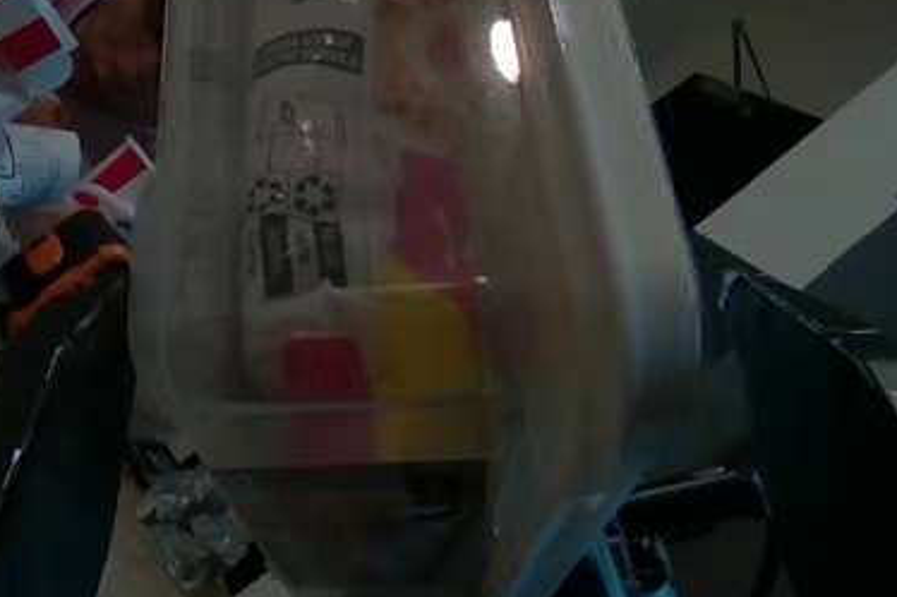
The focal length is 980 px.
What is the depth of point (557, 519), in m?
0.10
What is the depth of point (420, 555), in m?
0.13
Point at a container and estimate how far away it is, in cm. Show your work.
Pixel: (392, 147)
Opposite edges: (149, 188), (629, 45)
Size in the image = sqrt((629 - 149)^2 + (188 - 45)^2) = 501 px
Physical size: about 5.2 cm
Distance = focal length * physical size / size in the image = 980 * 5.2 / 501 = 10.2 cm
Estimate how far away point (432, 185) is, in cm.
10.4
